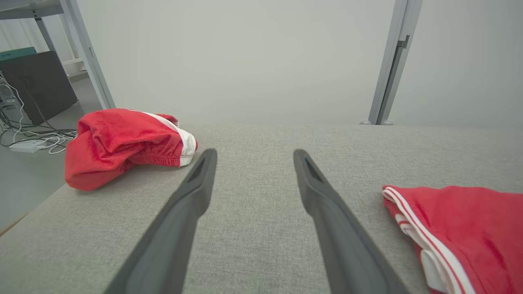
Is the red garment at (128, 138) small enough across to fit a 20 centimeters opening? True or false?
True.
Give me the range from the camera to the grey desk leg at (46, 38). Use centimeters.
144.5 centimeters.
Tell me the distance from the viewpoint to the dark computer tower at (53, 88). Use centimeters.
137.5 centimeters.
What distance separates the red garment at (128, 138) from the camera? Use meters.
0.240 meters.
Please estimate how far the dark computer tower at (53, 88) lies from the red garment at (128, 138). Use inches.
71.1 inches.
